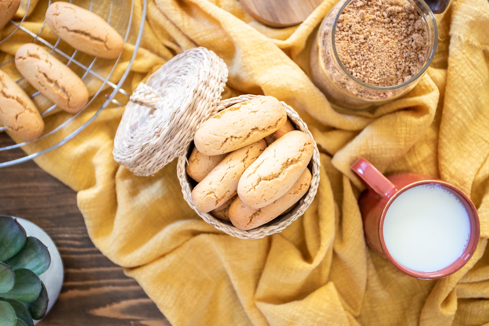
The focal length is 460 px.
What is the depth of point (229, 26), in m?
0.426
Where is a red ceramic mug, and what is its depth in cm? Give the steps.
Position in the image: (388, 196)
Opposite edges: (351, 168), (471, 256)
Apparent size = sqrt((471 - 351)^2 + (256 - 168)^2) = 149 px
Physical size ≈ 12.7 cm
Distance = focal length * physical size / apparent size = 460 * 12.7 / 149 = 39.2 cm
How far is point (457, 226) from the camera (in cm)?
40.1
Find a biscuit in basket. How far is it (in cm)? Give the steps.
Position in the image: (239, 125)
Opposite edges: (195, 144), (283, 108)
Apparent size = sqrt((283 - 195)^2 + (144 - 108)^2) = 95 px
Physical size ≈ 7.5 cm
Distance = focal length * physical size / apparent size = 460 * 7.5 / 95 = 36.3 cm
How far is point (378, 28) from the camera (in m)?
0.384
